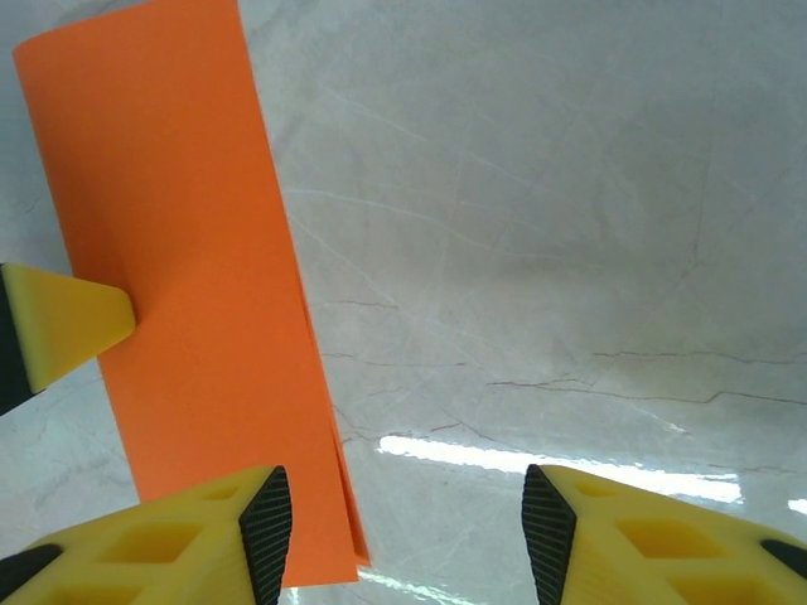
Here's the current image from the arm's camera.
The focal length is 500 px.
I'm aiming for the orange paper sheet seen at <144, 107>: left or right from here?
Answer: left
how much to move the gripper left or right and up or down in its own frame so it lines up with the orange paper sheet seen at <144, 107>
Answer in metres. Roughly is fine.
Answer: left by 0.08 metres / up by 0.06 metres
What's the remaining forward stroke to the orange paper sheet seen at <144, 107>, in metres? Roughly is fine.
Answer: about 0.10 metres
